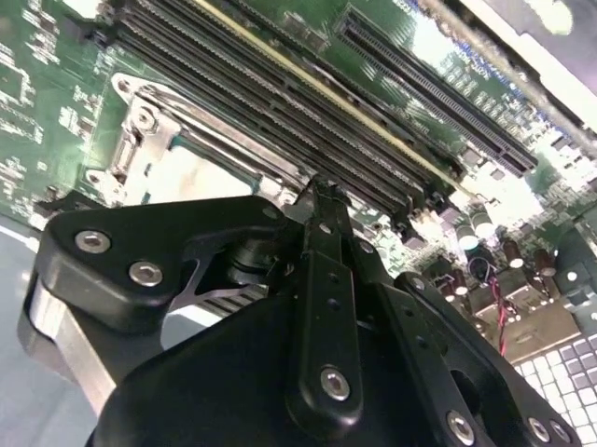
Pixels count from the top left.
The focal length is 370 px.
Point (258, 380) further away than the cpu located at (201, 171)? Nope.
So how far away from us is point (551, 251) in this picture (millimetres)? Approx. 172 millimetres.
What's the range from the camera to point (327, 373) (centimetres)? Approx. 6.4 centimetres.
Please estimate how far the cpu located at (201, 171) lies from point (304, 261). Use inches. Approx. 3.4 inches.
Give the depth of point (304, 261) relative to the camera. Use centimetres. Approx. 9.6 centimetres.
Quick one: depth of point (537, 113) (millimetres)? Approx. 134 millimetres.
